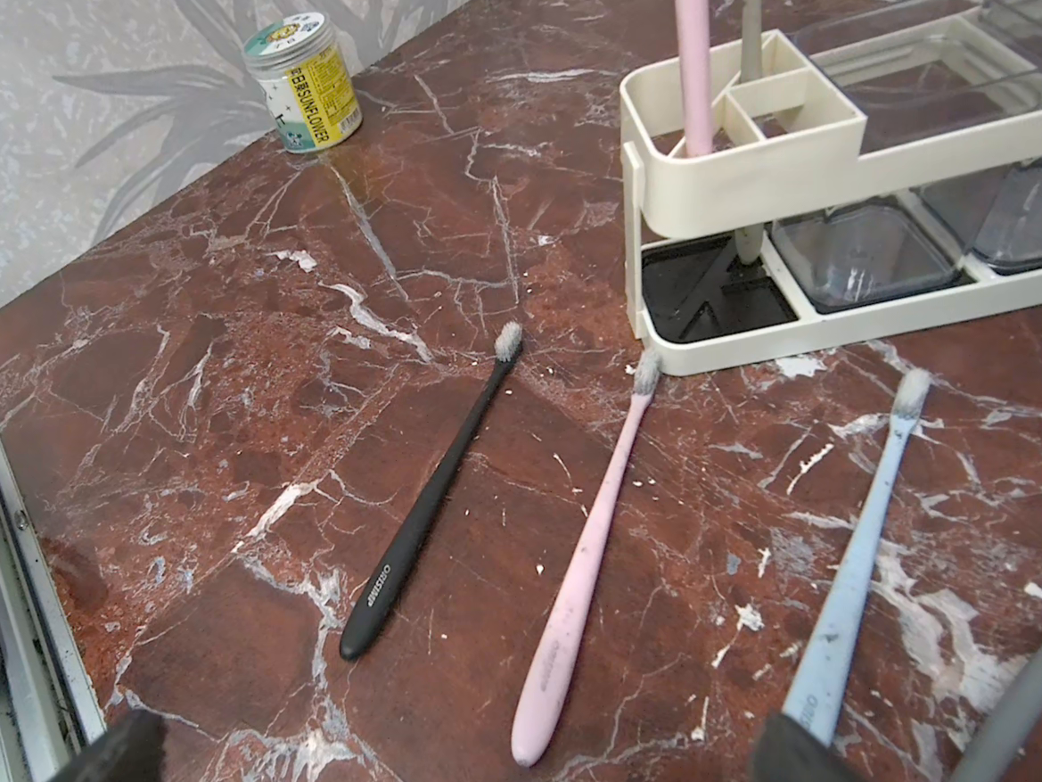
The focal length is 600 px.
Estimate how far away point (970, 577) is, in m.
0.221
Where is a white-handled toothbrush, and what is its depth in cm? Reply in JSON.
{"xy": [824, 670], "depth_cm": 20.7}
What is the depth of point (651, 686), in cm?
22.4
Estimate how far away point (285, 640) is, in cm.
27.2
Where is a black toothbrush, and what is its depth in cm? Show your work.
Pixel: (378, 596)
Endpoints: (345, 659), (521, 328)
Apparent span = √((521 − 345)² + (659 − 328)²) = 375 px
Physical span ≈ 18.1 cm
Distance = focal length × physical span ÷ apparent span = 600 × 18.1 ÷ 375 = 29.0 cm
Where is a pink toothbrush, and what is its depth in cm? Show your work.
Pixel: (556, 651)
Endpoints: (521, 764), (653, 352)
Apparent span = √((653 − 521)² + (764 − 352)²) = 433 px
Physical span ≈ 18.4 cm
Distance = focal length × physical span ÷ apparent span = 600 × 18.4 ÷ 433 = 25.5 cm
